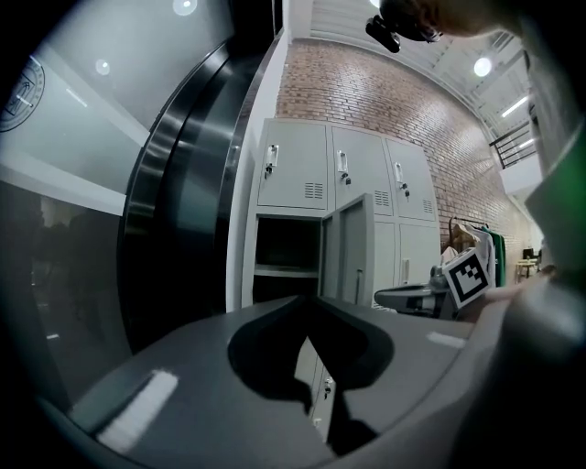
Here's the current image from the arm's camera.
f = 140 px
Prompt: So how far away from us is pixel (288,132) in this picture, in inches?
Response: 22.8in from the camera.

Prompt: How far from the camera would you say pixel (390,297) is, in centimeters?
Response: 20.9cm.

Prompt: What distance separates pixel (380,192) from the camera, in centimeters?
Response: Maybe 52.2cm.

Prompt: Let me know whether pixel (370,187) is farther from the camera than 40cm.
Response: Yes

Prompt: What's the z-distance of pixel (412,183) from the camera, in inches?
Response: 21.1in, roughly.

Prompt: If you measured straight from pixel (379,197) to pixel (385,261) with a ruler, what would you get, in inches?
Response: approx 10.4in

